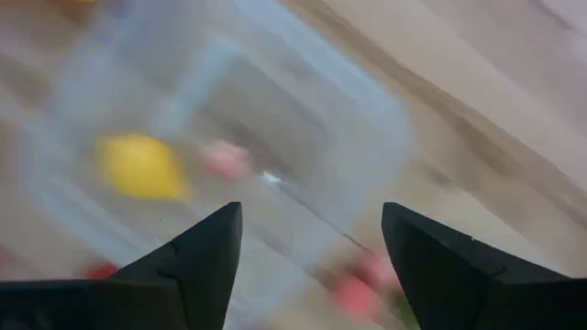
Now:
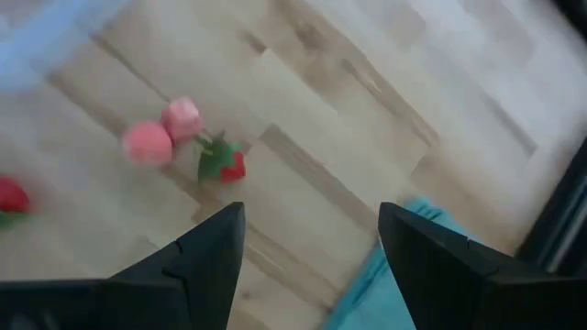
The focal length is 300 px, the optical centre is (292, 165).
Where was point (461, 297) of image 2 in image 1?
on the gripper
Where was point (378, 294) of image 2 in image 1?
out of view
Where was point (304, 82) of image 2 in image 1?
[494, 214]
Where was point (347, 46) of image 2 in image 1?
[544, 168]
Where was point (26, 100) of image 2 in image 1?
[249, 258]
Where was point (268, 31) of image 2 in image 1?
[456, 166]
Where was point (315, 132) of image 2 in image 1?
hidden
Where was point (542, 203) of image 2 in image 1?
out of view
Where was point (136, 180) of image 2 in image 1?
[337, 317]
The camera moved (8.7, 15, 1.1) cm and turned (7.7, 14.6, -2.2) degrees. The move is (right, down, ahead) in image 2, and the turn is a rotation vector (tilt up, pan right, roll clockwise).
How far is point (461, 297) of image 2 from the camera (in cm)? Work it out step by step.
Match in image 1: it moves with the camera, so can't triangulate
Estimated depth ≈ 6.6 cm
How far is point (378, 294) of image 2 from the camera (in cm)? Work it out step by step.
Match in image 1: out of view, so can't triangulate
Estimated depth ≈ 26.5 cm
